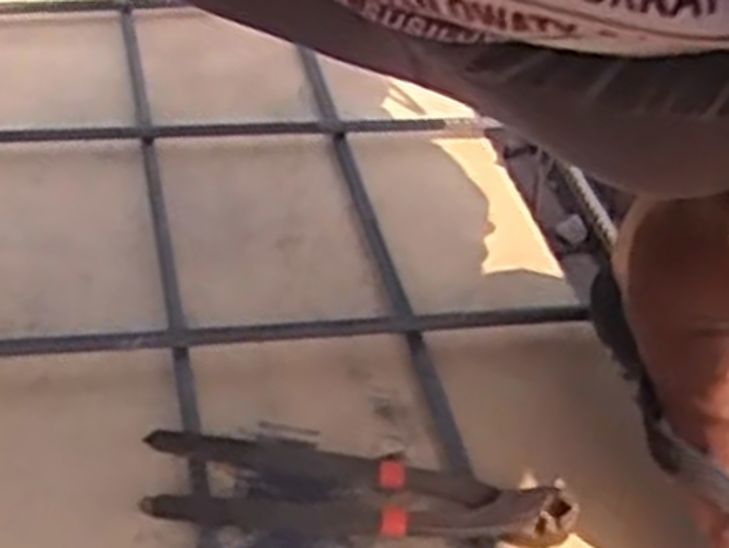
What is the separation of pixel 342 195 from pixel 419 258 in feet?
0.278

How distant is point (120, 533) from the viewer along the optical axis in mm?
589

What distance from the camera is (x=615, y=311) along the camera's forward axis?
2.244 ft

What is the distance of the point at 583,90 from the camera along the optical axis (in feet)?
1.451

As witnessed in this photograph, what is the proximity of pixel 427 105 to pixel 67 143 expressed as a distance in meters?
0.275

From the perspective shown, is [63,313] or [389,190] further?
[389,190]

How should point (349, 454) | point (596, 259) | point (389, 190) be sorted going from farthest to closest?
point (596, 259) → point (389, 190) → point (349, 454)

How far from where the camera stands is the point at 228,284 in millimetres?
729

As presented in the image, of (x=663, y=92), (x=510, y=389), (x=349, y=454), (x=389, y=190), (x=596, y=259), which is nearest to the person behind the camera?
(x=663, y=92)

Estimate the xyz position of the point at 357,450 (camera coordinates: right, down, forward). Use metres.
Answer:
(-0.004, 0.099, 0.658)

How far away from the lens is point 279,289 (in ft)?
2.413

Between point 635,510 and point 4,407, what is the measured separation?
36.6 centimetres

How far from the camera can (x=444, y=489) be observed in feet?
2.081

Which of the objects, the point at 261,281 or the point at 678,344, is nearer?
the point at 678,344

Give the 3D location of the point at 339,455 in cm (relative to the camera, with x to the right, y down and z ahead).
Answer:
(-1.4, 10.1, 65.1)

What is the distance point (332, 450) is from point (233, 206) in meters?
0.204

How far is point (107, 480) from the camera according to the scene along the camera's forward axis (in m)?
0.611

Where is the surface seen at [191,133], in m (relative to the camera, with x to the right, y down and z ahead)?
(-0.125, -0.102, 0.831)

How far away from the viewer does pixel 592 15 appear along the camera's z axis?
264mm

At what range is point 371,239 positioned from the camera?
777 millimetres

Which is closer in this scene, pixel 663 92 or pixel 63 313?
pixel 663 92

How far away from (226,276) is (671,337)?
0.276m
